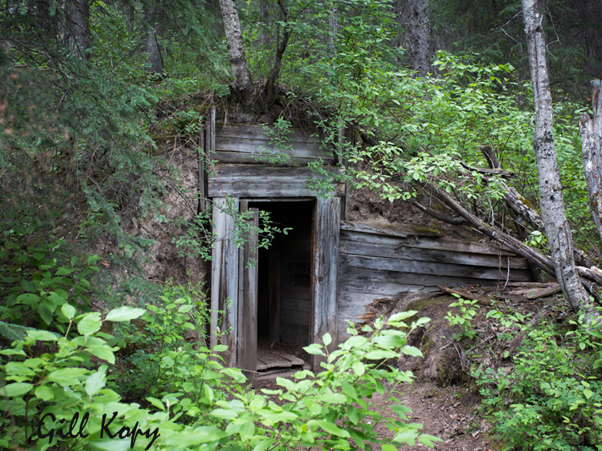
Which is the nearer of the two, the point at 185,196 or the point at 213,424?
the point at 213,424

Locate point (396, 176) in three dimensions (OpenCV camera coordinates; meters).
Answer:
(1.43, -0.73, 6.34)

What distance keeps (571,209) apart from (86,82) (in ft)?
19.5

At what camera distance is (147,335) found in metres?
4.00

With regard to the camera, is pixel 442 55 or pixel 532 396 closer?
pixel 532 396

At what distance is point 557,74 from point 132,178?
10005 mm

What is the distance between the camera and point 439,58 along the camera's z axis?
20.9ft

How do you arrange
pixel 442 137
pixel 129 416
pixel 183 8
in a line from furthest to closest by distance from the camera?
pixel 442 137
pixel 183 8
pixel 129 416

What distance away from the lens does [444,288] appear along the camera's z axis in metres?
6.13

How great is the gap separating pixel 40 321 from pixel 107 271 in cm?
51

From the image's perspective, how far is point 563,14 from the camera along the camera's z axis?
1019cm

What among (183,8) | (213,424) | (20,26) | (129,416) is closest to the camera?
(129,416)

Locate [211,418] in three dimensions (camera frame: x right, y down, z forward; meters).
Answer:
(-0.50, 1.09, 2.43)

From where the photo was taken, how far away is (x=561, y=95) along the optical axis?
974cm

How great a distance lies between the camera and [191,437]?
3.69ft

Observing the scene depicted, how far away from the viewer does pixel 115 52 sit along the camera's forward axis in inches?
193

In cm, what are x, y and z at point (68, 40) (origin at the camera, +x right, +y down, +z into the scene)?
(-187, -150, 352)

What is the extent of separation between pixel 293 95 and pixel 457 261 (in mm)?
3452

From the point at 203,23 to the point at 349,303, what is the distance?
160 inches

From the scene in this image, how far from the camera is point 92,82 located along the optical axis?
2.91 m

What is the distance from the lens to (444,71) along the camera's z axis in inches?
449

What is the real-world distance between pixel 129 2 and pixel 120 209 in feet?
6.10

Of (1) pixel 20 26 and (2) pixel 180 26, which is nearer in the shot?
(1) pixel 20 26
